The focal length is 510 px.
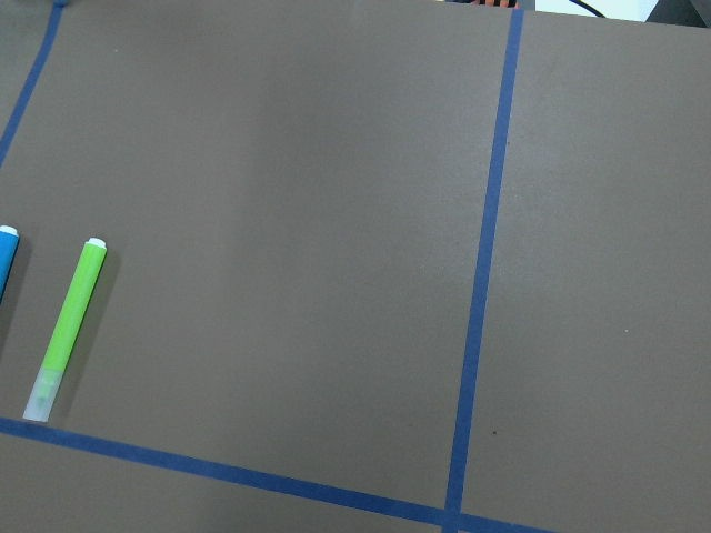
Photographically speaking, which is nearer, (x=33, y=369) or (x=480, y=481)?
(x=480, y=481)

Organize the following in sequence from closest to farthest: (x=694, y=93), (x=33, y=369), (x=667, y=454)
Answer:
1. (x=667, y=454)
2. (x=33, y=369)
3. (x=694, y=93)

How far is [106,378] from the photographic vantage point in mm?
362

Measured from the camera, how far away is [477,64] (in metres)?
0.42

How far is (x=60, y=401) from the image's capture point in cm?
36.0

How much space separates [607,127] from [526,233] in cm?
11.2

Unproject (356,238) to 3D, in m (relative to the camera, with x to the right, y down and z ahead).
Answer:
(0.000, -0.020, 0.383)

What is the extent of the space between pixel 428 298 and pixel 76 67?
14.32 inches

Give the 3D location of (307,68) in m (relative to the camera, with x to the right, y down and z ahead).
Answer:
(-0.041, -0.165, 0.431)

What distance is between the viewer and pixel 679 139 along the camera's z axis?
15.43 inches

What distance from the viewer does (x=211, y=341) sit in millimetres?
366

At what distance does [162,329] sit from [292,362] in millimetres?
99

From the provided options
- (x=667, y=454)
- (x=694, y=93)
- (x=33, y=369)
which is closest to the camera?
(x=667, y=454)

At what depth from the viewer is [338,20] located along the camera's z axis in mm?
444

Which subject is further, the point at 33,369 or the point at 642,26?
the point at 642,26

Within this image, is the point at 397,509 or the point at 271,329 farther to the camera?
the point at 271,329

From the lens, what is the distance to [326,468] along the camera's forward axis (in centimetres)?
33.7

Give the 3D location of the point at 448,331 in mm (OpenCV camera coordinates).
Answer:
(65, 47, 359)

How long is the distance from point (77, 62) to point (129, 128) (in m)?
0.09

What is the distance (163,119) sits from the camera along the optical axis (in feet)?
1.39

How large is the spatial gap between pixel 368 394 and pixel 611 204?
227mm

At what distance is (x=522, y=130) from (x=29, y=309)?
0.40m

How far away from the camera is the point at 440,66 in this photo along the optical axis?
16.70 inches
